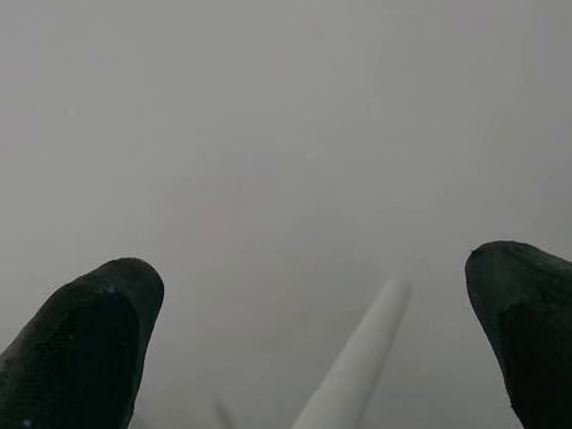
Q: Please tell me the depth of pixel [509, 305] as seen from the camera. Roughly is fine.
A: 8 cm
Q: What is the true 3D distance from pixel [509, 305] to pixel [43, 31]? Roughly is fine.
A: 87 cm
Q: From the camera's point of view, which is nearer: pixel [43, 31] or pixel [123, 361]?
A: pixel [123, 361]
Q: Depth of pixel [570, 269] from the viewer? Roughly is fine.
A: 8 cm
Q: the depth at pixel [40, 43]? Roughly is fine.
A: 78 cm
Q: distance from camera to pixel [10, 47]? Roughly is fine.
A: 80 cm
Q: Camera-to-pixel [196, 425] range? Roughly is fine.
A: 86 cm
